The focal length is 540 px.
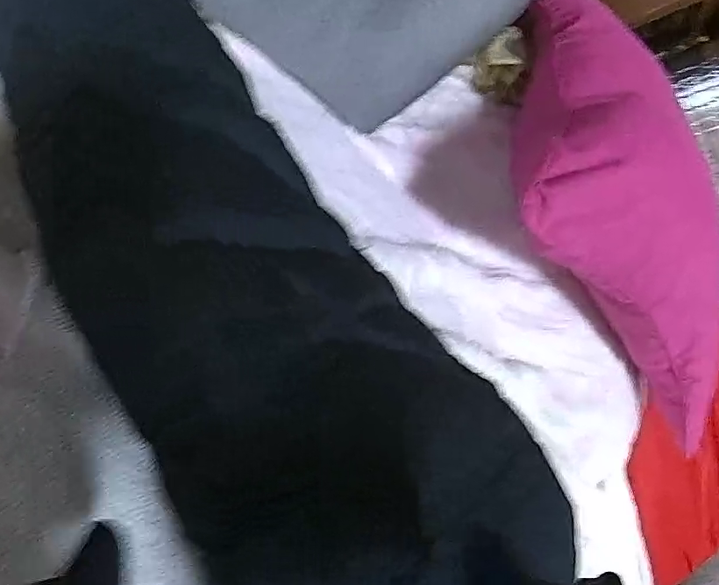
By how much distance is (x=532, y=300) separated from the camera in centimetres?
40.8

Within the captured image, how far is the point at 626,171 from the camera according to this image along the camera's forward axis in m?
0.300

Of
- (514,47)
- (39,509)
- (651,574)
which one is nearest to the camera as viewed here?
(39,509)

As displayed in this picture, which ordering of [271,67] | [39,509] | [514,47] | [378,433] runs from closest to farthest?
[39,509] → [378,433] → [271,67] → [514,47]

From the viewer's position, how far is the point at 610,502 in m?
0.507

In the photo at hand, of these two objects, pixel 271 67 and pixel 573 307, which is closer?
pixel 271 67

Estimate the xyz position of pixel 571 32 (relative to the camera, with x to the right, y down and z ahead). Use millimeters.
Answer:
(161, -199, 350)

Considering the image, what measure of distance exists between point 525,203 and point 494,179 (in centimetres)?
13.0

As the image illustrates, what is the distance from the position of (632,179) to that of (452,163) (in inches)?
5.51

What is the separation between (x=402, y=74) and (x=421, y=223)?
0.348 feet

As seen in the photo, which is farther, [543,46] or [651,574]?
[651,574]

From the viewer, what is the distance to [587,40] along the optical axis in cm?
34.2

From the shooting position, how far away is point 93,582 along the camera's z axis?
7.1cm

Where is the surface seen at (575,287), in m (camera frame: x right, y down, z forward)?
(0.182, -0.010, 0.430)

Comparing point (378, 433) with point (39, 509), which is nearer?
point (39, 509)

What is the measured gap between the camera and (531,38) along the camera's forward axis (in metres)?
0.380

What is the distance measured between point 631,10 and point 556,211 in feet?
1.635

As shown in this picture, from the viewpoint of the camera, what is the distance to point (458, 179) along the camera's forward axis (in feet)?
1.299

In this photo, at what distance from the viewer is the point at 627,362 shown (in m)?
0.462

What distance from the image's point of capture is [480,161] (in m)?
0.408

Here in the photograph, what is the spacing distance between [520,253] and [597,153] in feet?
0.425

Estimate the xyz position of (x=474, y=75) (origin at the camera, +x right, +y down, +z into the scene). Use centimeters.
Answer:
(9.6, -17.8, 40.9)

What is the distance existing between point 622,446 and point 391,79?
411mm
